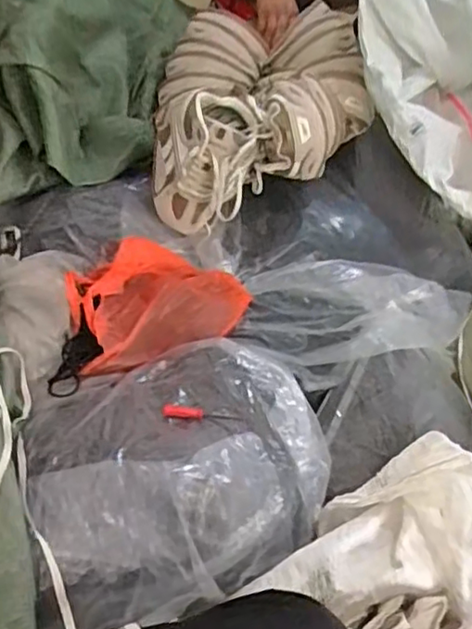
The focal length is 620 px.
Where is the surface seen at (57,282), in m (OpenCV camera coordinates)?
(-0.260, -0.047, 0.905)

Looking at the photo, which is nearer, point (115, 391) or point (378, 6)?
point (115, 391)

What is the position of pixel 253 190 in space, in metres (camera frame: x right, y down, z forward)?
(0.030, -0.214, 1.071)

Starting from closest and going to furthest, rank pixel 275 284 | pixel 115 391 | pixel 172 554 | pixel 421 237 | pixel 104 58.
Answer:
pixel 172 554, pixel 115 391, pixel 275 284, pixel 421 237, pixel 104 58

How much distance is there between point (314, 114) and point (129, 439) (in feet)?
1.846

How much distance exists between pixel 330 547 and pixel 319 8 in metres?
0.975

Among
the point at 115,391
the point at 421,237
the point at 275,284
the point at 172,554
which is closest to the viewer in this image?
the point at 172,554

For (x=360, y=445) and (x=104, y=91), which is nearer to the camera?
(x=360, y=445)

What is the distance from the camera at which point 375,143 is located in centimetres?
114.6

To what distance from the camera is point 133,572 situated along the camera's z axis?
0.643 meters

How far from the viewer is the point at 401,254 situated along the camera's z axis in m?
1.122

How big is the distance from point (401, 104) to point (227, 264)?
1.277ft

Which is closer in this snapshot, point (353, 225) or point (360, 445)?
point (360, 445)

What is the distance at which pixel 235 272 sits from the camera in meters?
1.013

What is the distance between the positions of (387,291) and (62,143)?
60.0cm

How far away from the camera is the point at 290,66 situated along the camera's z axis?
1147 mm

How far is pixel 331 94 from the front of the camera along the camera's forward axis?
109.6 centimetres

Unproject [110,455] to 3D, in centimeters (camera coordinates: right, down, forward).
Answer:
(-13.8, 15.6, 68.7)

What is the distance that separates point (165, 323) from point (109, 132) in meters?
0.390

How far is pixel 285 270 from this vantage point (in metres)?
1.016

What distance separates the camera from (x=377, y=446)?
2.766ft

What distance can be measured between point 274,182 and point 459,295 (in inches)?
14.77

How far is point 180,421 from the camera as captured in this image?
2.470ft
